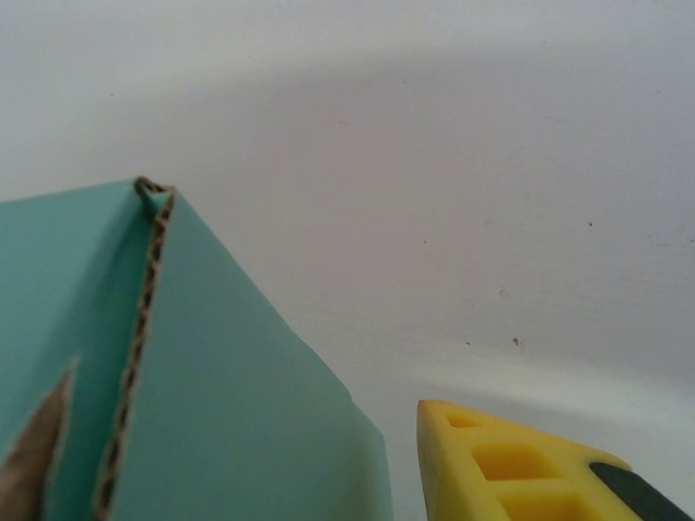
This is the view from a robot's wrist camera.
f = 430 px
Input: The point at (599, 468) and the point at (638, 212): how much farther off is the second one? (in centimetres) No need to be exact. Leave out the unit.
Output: 10
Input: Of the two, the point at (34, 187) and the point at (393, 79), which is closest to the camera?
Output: point at (393, 79)
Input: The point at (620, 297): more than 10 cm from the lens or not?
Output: yep
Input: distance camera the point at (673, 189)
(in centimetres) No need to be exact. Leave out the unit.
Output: 16
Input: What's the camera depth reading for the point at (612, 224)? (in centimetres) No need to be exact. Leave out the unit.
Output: 17
